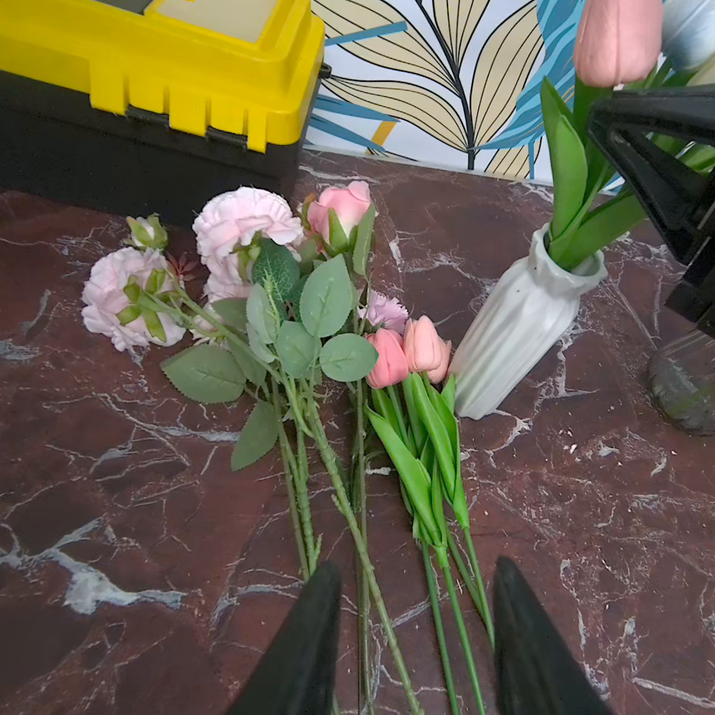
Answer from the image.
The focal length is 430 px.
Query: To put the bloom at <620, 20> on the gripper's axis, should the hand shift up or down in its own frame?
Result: up
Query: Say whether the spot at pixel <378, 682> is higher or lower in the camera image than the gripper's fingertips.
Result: lower
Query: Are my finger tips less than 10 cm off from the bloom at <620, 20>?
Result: nope
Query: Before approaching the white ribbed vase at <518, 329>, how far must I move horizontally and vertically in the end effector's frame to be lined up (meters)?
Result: right: 0.075 m / down: 0.048 m
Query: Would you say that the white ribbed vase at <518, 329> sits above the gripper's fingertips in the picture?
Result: yep
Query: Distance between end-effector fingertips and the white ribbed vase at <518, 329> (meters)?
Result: 0.228 m
